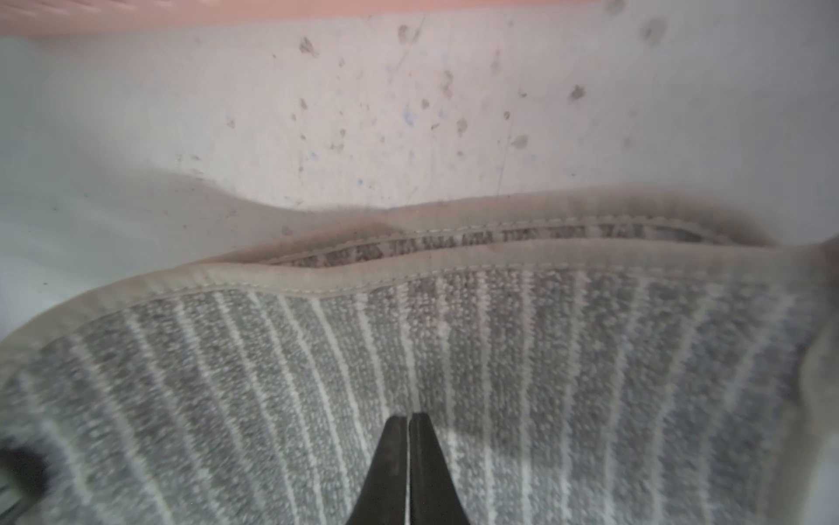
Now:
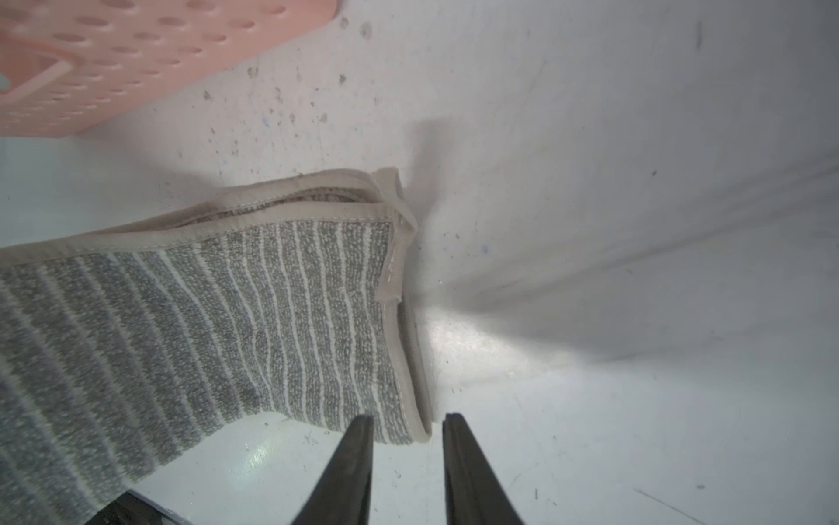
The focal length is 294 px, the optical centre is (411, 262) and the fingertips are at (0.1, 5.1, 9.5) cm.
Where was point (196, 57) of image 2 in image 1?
out of view
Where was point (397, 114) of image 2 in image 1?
[659, 175]
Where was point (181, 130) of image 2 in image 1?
[242, 86]
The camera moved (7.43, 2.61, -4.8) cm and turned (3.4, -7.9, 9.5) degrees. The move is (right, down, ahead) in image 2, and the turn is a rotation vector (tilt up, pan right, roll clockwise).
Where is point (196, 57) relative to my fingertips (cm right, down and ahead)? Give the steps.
Same point in image 1: out of view, so can't triangulate
Depth ≈ 12.3 cm
Right of the camera ≈ -9.0 cm
Down from the camera ≈ -8.0 cm
From the fingertips = (right, down, depth) - fingertips = (-9.0, -8.0, 12.3) - (0.1, 5.1, 9.5) = (-9.1, -13.1, 2.8) cm
Between the fingers? no
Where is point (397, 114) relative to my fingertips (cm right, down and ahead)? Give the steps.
Same point in image 1: (659, 175)
Lens distortion: small
Corrected for the turn = (659, 175) rotated by (-3.4, 7.9, -9.5) degrees = (711, 136)
Parallax in x = 711 - 397 = 314 px
Pixels from centre = 711 - 411 = 300 px
Depth = (focal length × move right - pixels from centre × move ahead) / parallax = (294 × 7.43 - 300 × (-4.8)) / 314 = (2184.42 - (-1440)) / 314 = 3624.42 / 314 = 11.5 cm
Right of the camera ≈ -0.5 cm
Down from the camera ≈ -5.4 cm
From the fingertips = (right, down, depth) - fingertips = (-0.5, -5.4, 11.5) - (0.1, 5.1, 9.5) = (-0.6, -10.5, 2.0) cm
Between the fingers? no
